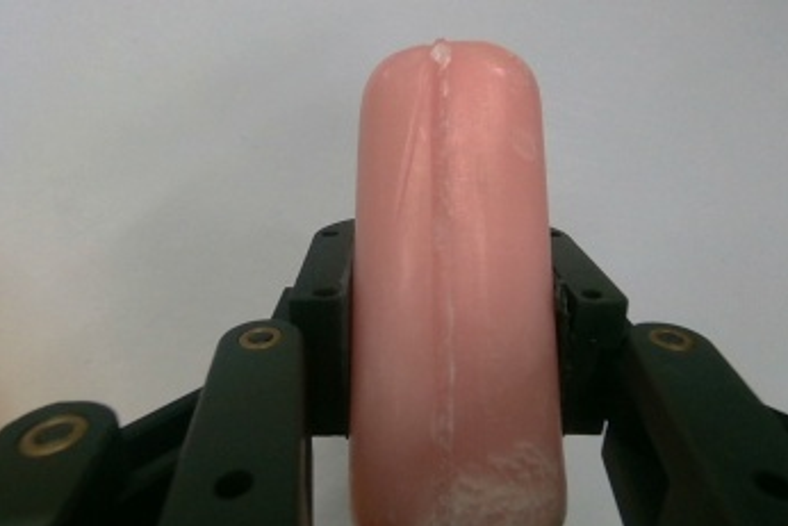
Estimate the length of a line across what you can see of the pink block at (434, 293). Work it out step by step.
Physical span ≈ 3.3 cm
Edge pixels: (354, 293), (550, 293)
Span in pixels = 550 - 354 = 196 px
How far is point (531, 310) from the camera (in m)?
0.080
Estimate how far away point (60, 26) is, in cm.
19.8
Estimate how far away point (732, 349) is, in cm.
18.1
